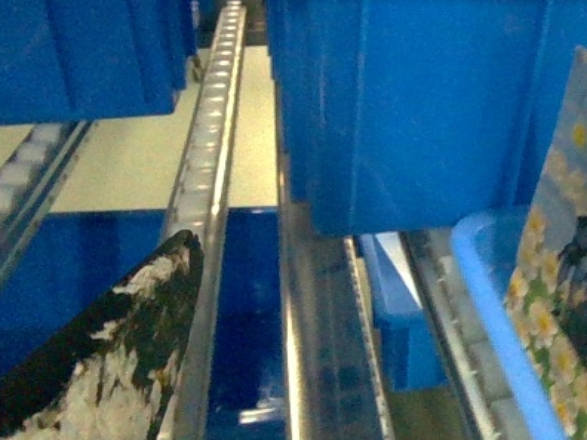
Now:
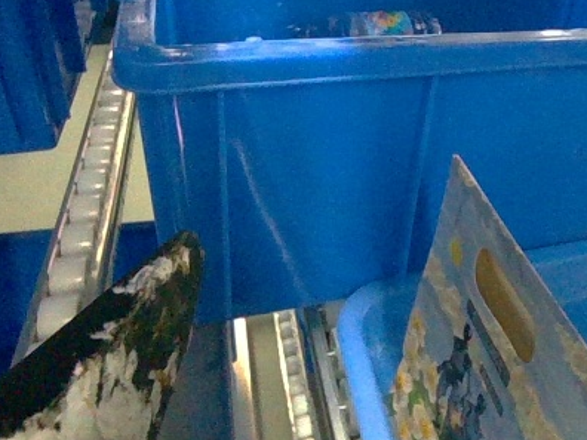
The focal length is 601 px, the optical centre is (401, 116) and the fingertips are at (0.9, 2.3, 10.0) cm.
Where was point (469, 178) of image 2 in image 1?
out of view
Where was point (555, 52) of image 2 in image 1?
out of view
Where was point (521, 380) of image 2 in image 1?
out of view
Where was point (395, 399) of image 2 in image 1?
[509, 306]
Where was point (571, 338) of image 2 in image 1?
out of view
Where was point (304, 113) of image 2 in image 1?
[434, 17]
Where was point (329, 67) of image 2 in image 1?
out of view
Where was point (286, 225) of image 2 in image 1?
[411, 137]
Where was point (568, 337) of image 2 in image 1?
out of view
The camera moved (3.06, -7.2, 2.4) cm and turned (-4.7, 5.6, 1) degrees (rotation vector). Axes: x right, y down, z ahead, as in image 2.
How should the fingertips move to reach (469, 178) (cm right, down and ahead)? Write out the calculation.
Same point in image 1: out of view, so can't triangulate
Depth by eye ≈ 23.4 cm
Right of the camera = (x - centre x) · depth / focal length = (469 - 401) · 23.4 / 601 = 2.6 cm
Down from the camera = (y - centre y) · depth / focal length = (178 - 116) · 23.4 / 601 = 2.4 cm
From the fingertips = (right, down, depth) - fingertips = (2.6, 2.4, 23.4) - (0.9, 2.3, 10.0) = (1.7, 0.1, 13.4) cm
If I closed now, would that point be between the fingertips? no
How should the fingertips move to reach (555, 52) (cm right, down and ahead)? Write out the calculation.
Same point in image 1: out of view, so can't triangulate
Depth by eye ≈ 30.2 cm
Right of the camera = (x - centre x) · depth / focal length = (555 - 401) · 30.2 / 601 = 7.7 cm
Down from the camera = (y - centre y) · depth / focal length = (52 - 116) · 30.2 / 601 = -3.2 cm
From the fingertips = (right, down, depth) - fingertips = (7.7, -3.2, 30.2) - (0.9, 2.3, 10.0) = (6.8, -5.5, 20.2) cm
If I closed now, would that point be between the fingertips? no
